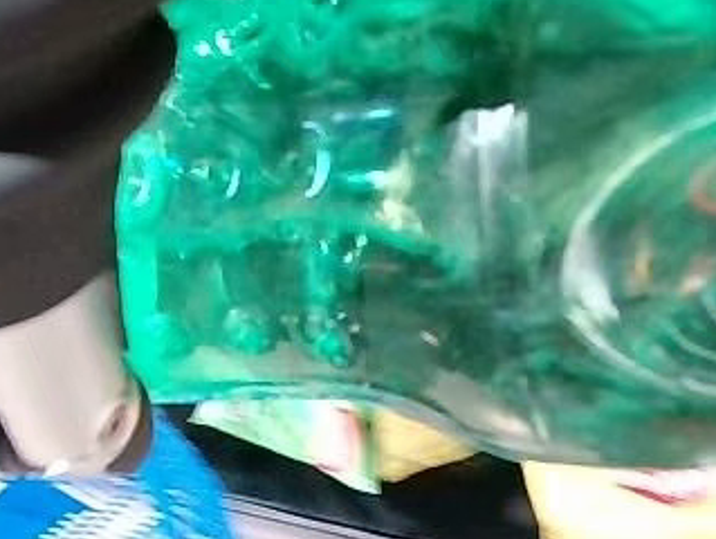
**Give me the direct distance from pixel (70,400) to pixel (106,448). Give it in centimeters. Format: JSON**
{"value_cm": 1.4}

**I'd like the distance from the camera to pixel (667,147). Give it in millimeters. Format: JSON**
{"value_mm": 115}

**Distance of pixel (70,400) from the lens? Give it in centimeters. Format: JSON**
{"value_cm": 9.2}

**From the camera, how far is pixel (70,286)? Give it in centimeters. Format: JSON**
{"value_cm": 8.0}

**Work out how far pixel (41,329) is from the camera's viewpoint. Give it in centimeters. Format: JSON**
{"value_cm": 8.1}

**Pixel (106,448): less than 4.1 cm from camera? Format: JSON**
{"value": false}

